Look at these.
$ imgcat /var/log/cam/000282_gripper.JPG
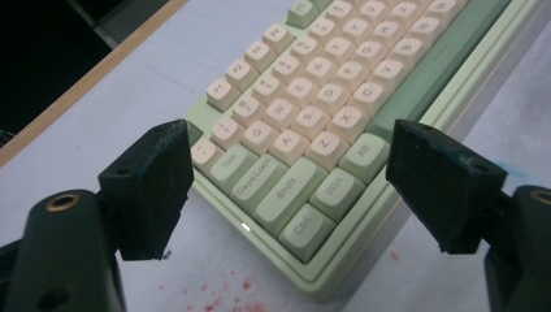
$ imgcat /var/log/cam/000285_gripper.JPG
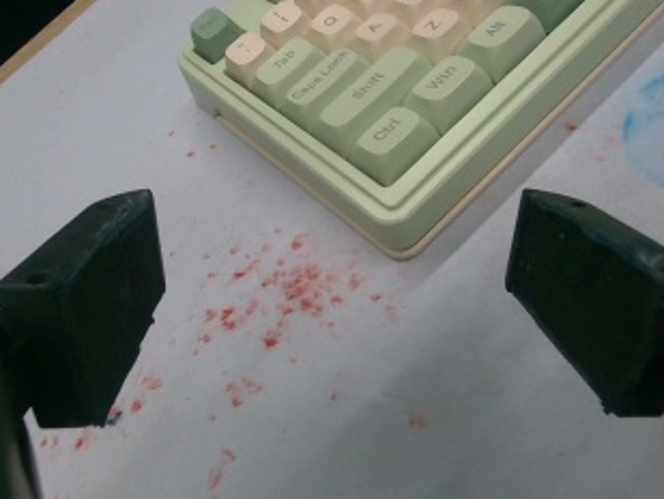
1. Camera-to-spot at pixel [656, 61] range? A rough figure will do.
Close to 151 mm.
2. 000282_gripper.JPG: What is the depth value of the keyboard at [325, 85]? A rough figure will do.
Roughly 171 mm from the viewpoint.
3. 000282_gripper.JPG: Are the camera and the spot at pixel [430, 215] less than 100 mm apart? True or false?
True.
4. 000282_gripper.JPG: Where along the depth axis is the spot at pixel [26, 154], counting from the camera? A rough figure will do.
Its depth is about 303 mm.
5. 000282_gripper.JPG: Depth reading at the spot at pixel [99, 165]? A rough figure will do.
Maybe 248 mm.
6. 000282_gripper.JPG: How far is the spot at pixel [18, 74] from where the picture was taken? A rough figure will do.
Close to 1247 mm.
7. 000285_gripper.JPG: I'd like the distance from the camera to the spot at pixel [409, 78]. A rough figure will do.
I'd estimate 147 mm.
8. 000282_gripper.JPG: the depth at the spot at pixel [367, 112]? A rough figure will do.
The spot at pixel [367, 112] sits about 149 mm away.
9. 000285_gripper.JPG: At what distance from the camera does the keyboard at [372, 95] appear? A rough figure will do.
It's 145 mm away.
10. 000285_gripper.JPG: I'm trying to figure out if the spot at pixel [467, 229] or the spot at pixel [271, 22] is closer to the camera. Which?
I'd say the spot at pixel [467, 229].
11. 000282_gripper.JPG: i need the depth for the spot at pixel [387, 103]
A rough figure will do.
The camera is 147 mm from the spot at pixel [387, 103].
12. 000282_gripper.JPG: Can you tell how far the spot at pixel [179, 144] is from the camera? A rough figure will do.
Roughly 96 mm.
